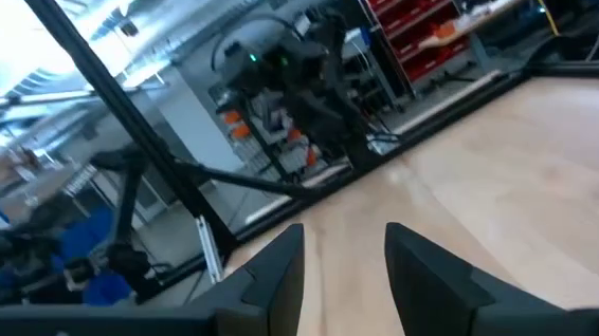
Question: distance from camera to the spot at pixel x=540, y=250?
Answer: 28.7 centimeters

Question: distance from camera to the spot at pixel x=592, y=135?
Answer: 38.0 centimeters

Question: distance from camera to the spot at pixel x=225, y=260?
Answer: 72.7 centimeters

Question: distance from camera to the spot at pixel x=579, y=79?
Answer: 50.8 centimeters

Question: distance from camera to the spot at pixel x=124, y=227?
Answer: 78.4 centimeters

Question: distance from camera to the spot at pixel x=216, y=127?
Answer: 488.5 centimeters

